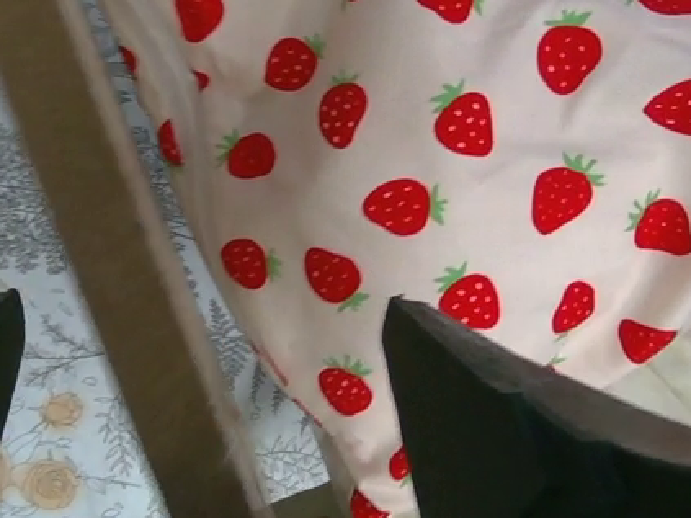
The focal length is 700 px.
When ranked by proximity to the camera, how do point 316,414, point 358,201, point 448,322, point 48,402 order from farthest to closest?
1. point 48,402
2. point 316,414
3. point 358,201
4. point 448,322

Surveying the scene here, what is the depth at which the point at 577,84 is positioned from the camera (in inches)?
7.55

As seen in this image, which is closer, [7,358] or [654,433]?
[654,433]

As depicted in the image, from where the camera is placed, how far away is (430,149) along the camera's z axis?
0.188 meters

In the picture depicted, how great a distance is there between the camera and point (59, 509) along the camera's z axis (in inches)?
13.57

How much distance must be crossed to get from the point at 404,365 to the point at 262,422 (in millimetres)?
240

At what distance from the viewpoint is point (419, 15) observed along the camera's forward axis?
0.186 meters

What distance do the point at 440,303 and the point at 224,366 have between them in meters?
0.186

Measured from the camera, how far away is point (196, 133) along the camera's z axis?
0.204 metres

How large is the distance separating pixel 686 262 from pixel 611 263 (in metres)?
0.019

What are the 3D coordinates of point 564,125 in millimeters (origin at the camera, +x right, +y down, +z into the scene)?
(55, -35, 193)

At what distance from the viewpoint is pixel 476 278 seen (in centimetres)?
19.8

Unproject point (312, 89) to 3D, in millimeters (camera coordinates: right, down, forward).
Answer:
(-10, -48, 197)

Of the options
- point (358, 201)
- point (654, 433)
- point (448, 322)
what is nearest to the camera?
point (654, 433)

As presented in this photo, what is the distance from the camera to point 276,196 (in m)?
0.200

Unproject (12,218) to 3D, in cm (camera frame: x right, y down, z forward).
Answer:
(-16.4, -2.0, 32.4)

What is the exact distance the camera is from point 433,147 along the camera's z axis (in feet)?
0.615

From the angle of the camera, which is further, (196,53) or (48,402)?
(48,402)

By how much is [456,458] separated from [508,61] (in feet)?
0.371

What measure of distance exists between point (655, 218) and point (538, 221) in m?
0.035

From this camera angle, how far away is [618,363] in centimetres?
22.9

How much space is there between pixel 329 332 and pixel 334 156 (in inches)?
2.02

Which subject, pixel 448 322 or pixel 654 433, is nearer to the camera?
pixel 654 433
